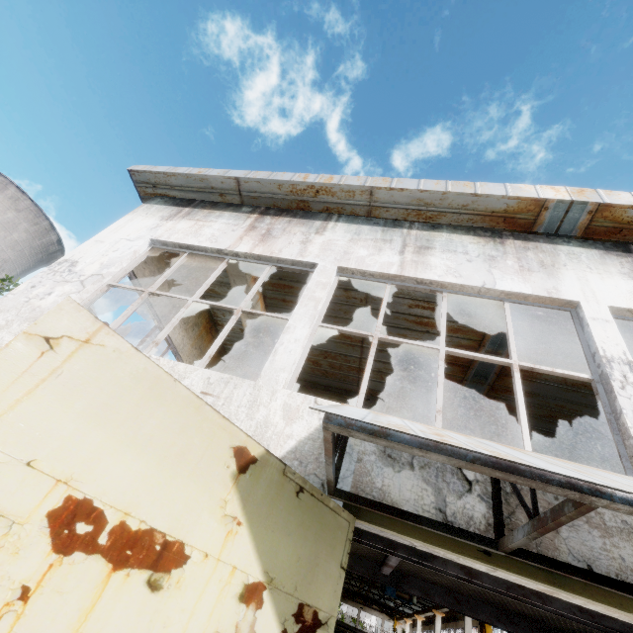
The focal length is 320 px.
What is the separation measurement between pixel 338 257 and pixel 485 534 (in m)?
4.43

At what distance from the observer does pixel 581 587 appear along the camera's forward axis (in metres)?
2.47

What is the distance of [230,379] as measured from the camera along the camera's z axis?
4.04 meters

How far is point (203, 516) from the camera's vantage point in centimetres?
186

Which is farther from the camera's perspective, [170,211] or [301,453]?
[170,211]

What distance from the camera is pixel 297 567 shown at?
225cm

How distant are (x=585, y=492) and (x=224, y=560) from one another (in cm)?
202

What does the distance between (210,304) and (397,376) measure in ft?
23.9

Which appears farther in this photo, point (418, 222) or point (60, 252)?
point (60, 252)

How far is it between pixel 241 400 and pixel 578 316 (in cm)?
498

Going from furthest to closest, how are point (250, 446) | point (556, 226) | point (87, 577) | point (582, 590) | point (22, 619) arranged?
point (556, 226), point (582, 590), point (250, 446), point (87, 577), point (22, 619)

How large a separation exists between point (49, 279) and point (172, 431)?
5799mm

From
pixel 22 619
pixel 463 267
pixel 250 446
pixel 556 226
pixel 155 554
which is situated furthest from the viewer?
pixel 556 226

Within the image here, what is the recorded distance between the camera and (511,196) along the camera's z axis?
19.5 feet

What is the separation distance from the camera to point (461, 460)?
1771 mm

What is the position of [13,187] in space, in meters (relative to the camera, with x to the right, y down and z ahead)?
(-58.13, -24.75, 60.69)

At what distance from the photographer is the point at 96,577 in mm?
1436

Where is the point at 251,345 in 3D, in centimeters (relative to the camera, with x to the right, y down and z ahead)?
(-177, 80, 864)

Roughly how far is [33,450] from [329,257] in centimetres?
500

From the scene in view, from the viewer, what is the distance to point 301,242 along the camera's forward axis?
627 centimetres

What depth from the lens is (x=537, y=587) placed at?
2.66 metres

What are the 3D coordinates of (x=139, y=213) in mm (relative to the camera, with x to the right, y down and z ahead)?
(-4214, -2467, 7555)

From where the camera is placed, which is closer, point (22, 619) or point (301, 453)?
point (22, 619)
